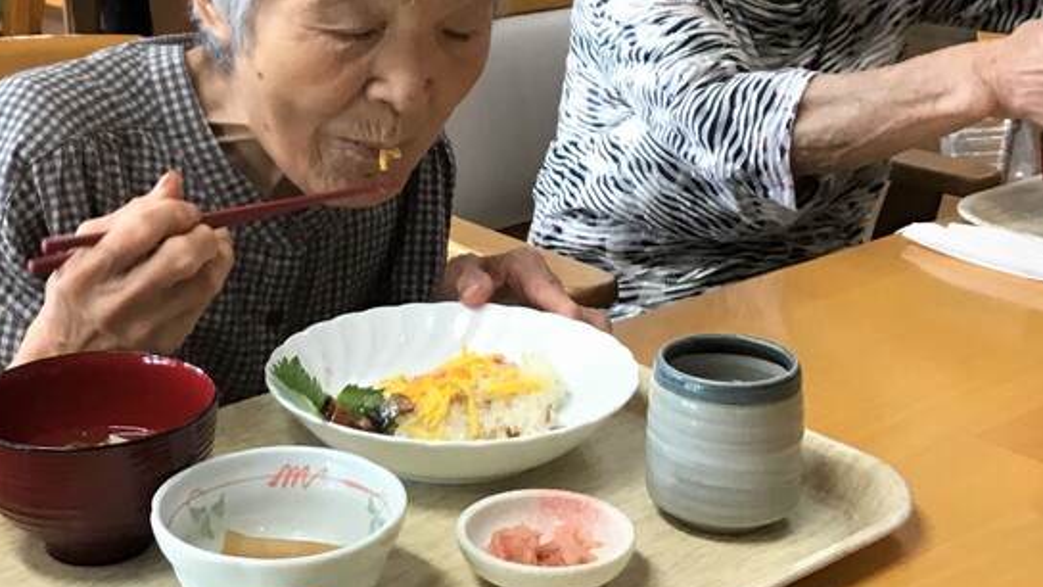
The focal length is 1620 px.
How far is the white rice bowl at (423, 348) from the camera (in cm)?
113.5
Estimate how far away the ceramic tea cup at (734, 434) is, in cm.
91.2
